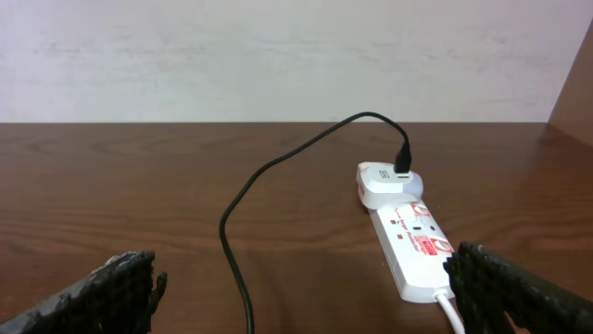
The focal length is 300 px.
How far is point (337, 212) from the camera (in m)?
0.376
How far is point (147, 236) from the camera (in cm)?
33.9
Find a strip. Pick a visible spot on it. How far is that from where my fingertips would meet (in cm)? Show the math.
Where the fingertips would meet: at (293, 275), depth ≈ 9.5 cm
Strip: at (418, 246), depth ≈ 29.6 cm
Ahead = object depth − fingertip depth = 29.6 − 9.5 = 20.1 cm
Right of the fingertips ≈ 12.3 cm
Down from the fingertips ≈ 4.5 cm
Total distance = √(ahead² + right² + down²) = √(20.1² + 12.3² + 4.5²) = 24.0 cm
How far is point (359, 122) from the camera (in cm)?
62.4
